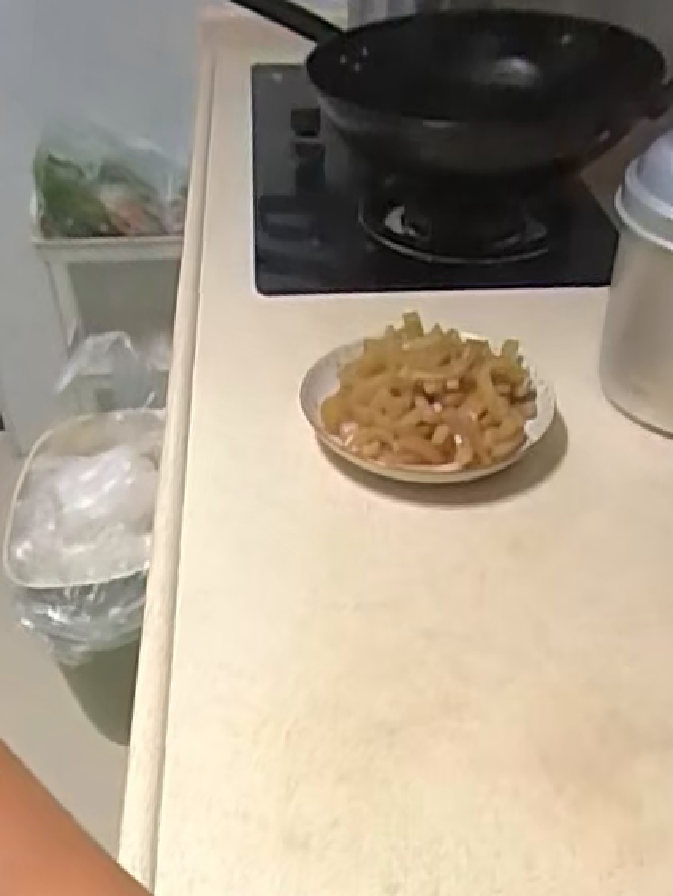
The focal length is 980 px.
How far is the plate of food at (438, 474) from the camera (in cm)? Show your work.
Edges: (299, 387), (553, 422)
True size: about 21.1 cm
Apparent size = sqrt((553 - 299)^2 + (422 - 387)^2) = 256 px
Depth = focal length * true size / apparent size = 980 * 21.1 / 256 = 80.8 cm
